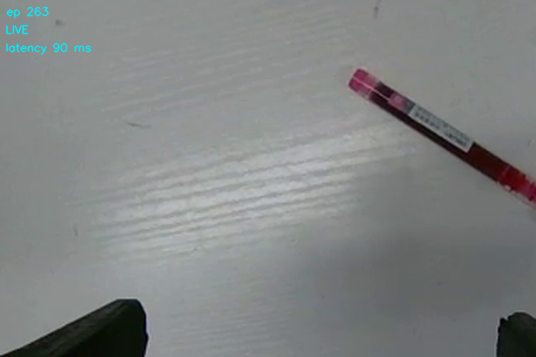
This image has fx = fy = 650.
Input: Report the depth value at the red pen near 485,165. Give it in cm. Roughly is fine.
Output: It's 28 cm away.
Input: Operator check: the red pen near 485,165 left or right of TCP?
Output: It's right for the red pen near 485,165.
